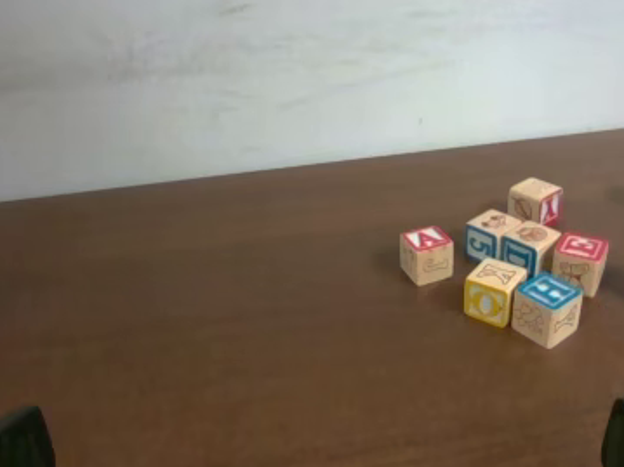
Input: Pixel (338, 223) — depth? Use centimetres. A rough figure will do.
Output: Roughly 52 cm from the viewpoint.
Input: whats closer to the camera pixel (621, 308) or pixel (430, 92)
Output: Pixel (621, 308) is closer to the camera.
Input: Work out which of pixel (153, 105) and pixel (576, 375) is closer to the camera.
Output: It's pixel (576, 375).
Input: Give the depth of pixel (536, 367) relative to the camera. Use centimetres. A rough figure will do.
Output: Approximately 34 cm.
